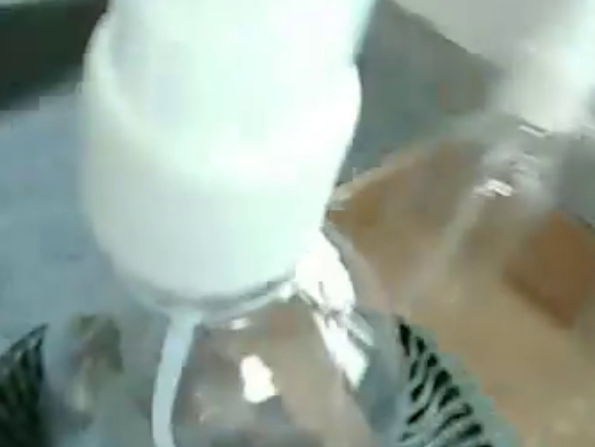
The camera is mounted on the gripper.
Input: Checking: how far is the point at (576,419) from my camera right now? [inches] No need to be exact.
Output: around 12 in
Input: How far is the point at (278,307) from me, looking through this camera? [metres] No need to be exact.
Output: around 0.09 m
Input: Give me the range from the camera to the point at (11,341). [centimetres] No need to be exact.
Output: around 25 cm
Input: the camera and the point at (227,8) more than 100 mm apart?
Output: no
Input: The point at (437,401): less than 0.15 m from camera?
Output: yes
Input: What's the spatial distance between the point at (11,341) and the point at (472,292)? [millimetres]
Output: around 176 mm
